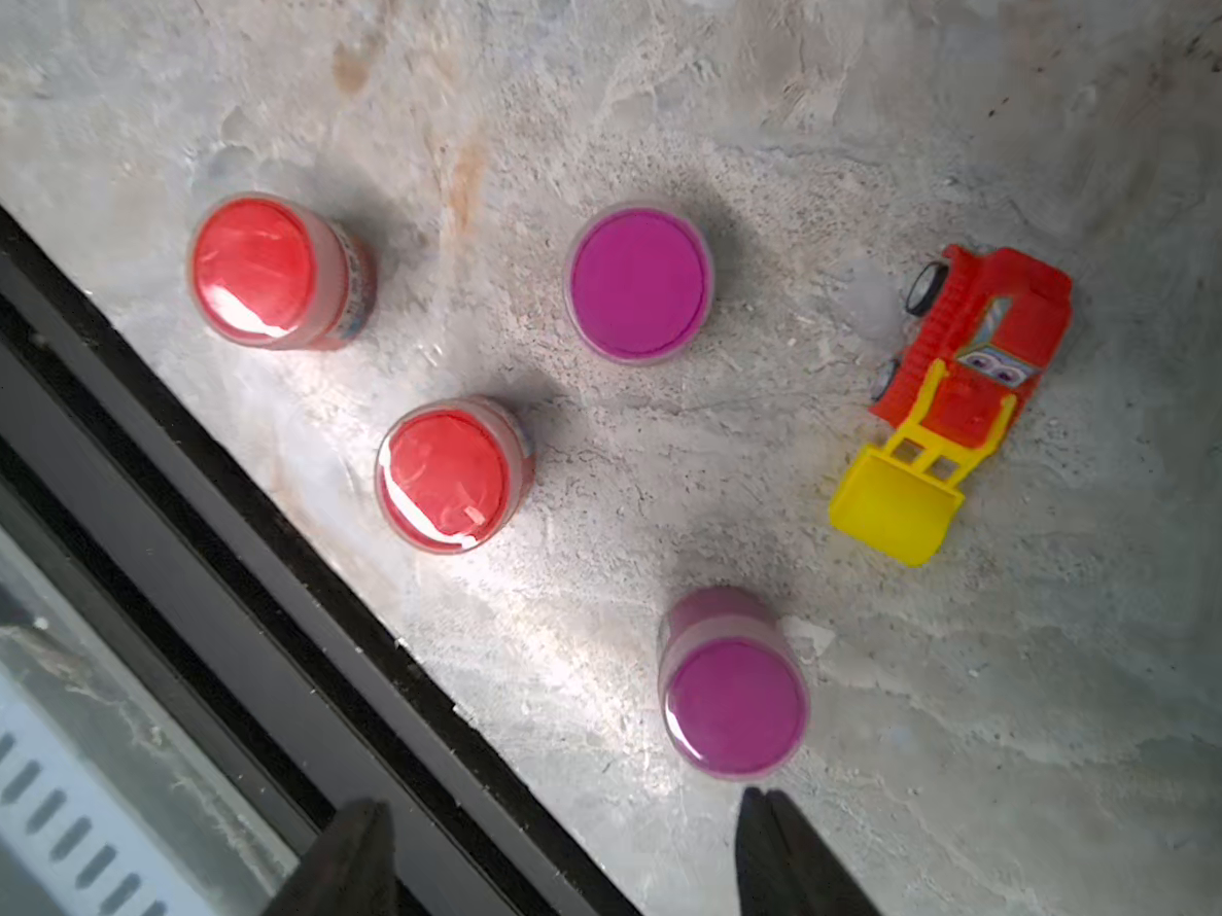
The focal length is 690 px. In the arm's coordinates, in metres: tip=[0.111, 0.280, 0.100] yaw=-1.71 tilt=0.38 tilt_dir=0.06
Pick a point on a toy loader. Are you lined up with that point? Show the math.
Toy loader: at (958, 388)
Where the gripper would land: (578, 605)
Offset right in the picture ≈ 0.085 m
Offset up in the picture ≈ 0.056 m
Picture right, in the arm's axes = (cos(yaw), sin(yaw)) = (cos(-1.71), sin(-1.71)) = (-0.139, -0.990)
Picture up, in the arm's axes = (-sin(yaw), cos(yaw)) = (0.990, -0.139)
Move = offset right · picture right + offset up · picture up = 0.085 · (-0.139, -0.990) + 0.056 · (0.990, -0.139) = (0.044, -0.092) m
New position = tip + move = (0.111, 0.280) + (0.044, -0.092) = (0.155, 0.188) m
Length of the move = √(0.044² + (-0.092)²) = 0.102 m
Lined up (within 0.02 m)? 0.102 ≥ 0.02, so no
